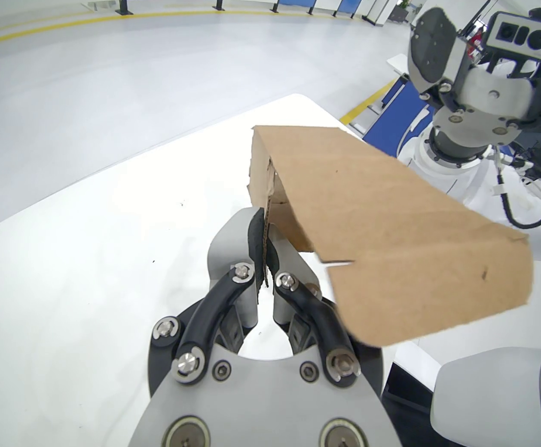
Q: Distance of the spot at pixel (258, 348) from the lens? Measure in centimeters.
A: I'd estimate 28.9cm.
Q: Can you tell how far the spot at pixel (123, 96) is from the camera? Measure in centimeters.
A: The spot at pixel (123, 96) sits about 141.6cm away.
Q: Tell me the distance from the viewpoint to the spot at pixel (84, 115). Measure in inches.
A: It's 48.3in away.
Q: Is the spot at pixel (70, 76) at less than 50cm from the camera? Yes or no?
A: no
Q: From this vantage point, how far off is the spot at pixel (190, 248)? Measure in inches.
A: Around 12.9in.
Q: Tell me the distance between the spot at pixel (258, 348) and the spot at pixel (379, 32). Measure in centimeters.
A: About 699.5cm apart.
